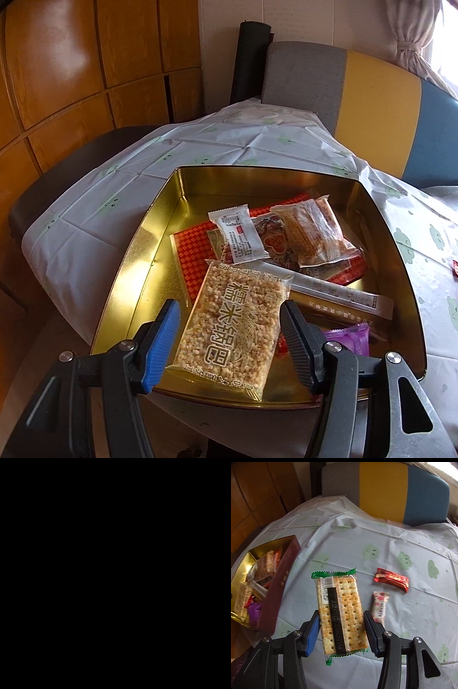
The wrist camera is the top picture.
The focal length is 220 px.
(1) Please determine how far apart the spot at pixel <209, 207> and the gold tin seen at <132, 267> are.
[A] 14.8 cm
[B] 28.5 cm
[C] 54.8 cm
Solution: [A]
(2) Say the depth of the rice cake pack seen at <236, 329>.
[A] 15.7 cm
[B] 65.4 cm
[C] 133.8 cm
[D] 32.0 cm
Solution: [A]
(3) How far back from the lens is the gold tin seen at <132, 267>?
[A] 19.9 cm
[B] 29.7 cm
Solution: [A]
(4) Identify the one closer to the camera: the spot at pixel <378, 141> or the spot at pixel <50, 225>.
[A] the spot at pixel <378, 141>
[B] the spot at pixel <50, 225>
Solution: [B]
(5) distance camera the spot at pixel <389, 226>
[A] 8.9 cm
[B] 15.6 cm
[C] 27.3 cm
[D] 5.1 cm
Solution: [C]
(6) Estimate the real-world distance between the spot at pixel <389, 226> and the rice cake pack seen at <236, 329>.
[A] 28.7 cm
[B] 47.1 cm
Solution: [A]
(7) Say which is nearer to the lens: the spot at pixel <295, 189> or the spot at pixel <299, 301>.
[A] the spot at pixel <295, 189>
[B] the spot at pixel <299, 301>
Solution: [B]
